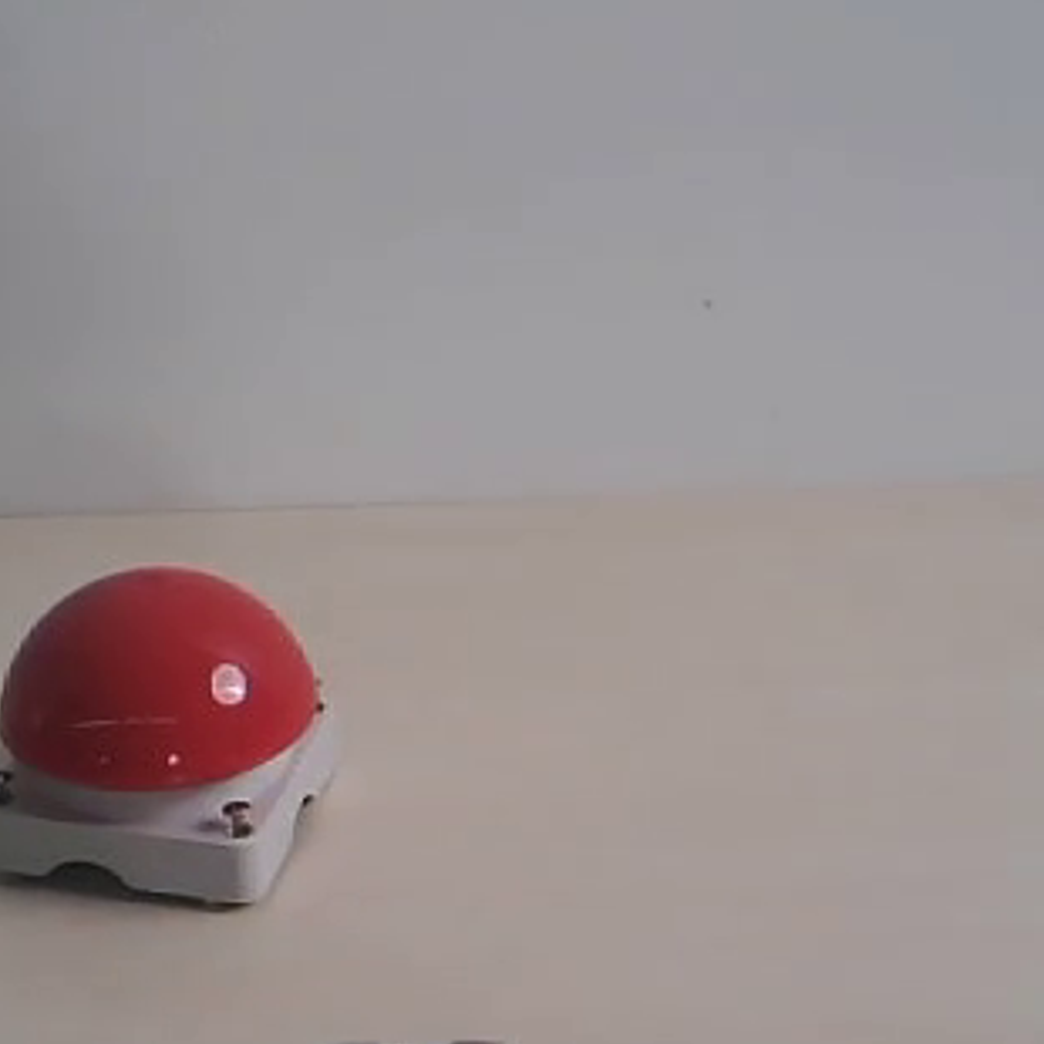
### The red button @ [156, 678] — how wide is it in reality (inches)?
around 3.4 inches

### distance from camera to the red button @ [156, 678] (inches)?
around 17.5 inches

